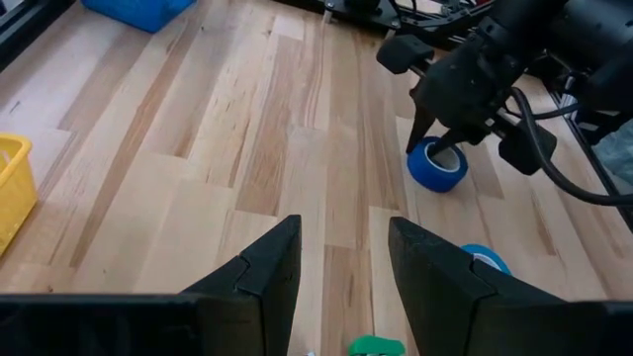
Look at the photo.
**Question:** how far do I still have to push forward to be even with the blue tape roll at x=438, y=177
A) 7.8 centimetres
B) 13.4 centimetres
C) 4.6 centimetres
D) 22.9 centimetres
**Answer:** D) 22.9 centimetres

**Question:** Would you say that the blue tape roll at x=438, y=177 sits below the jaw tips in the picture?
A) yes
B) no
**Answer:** B) no

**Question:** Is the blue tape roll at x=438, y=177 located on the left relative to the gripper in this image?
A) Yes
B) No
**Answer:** B) No

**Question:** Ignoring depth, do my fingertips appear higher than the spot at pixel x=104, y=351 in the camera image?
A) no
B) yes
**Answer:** B) yes

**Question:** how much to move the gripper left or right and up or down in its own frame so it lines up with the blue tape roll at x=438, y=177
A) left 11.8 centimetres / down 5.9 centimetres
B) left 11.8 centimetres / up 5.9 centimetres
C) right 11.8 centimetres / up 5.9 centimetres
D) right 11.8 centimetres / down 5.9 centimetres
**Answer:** D) right 11.8 centimetres / down 5.9 centimetres

